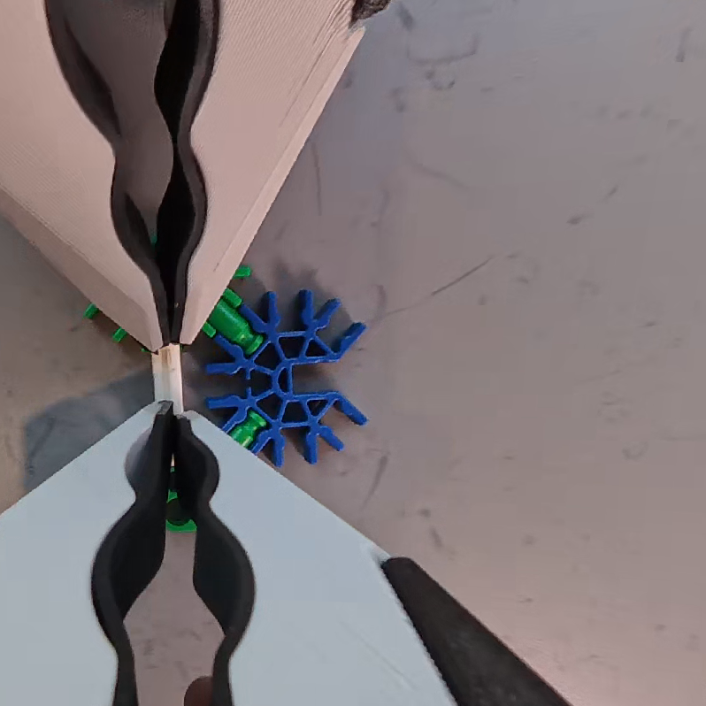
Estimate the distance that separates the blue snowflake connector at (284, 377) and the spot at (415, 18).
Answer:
approx 7.7 centimetres
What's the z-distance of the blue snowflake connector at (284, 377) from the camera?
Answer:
The camera is 16.1 centimetres from the blue snowflake connector at (284, 377).
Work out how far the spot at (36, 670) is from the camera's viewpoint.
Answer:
The camera is 6.7 centimetres from the spot at (36, 670).
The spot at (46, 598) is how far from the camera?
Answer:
Somewhere near 7.8 centimetres.
